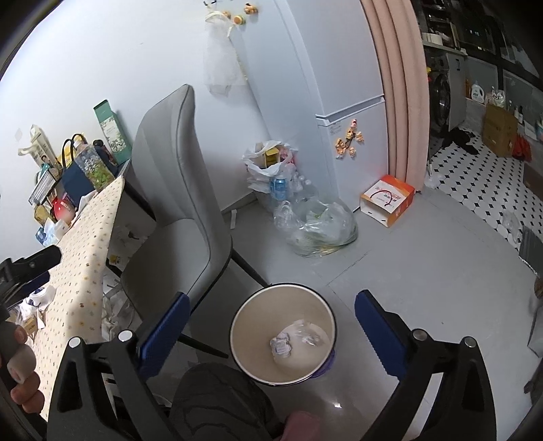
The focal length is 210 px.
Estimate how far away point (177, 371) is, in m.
0.782
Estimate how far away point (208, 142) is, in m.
1.057
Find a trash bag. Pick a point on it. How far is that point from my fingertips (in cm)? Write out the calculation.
Where the fingertips would meet: at (273, 290), depth ≈ 12.9 cm
Trash bag: at (315, 227), depth ≈ 88.0 cm
Forward = object depth - fingertip depth = 88.0 - 12.9 = 75.1 cm
Right of the fingertips ≈ 18.8 cm
Down from the fingertips ≈ -5.8 cm
Total distance = √(forward² + right² + down²) = √(75.1² + 18.8² + (-5.8)²) = 77.6 cm
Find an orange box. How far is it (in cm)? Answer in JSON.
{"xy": [389, 196], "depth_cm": 94.7}
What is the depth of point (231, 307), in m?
0.956
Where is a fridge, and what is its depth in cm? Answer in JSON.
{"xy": [310, 63], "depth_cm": 52.8}
